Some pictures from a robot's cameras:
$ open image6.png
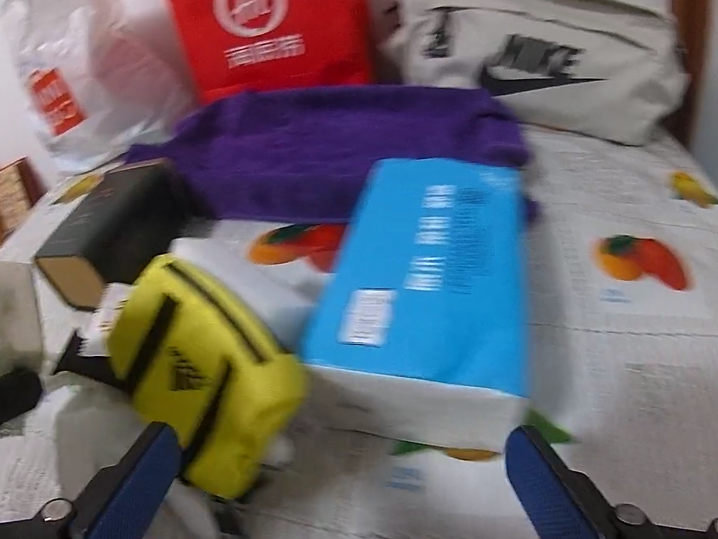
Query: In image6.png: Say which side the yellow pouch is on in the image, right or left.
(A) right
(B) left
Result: (B) left
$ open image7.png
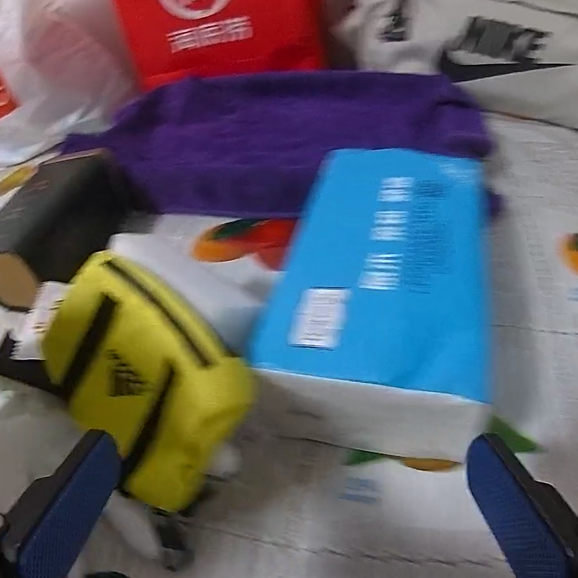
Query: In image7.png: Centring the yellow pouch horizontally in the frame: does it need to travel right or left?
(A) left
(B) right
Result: (B) right
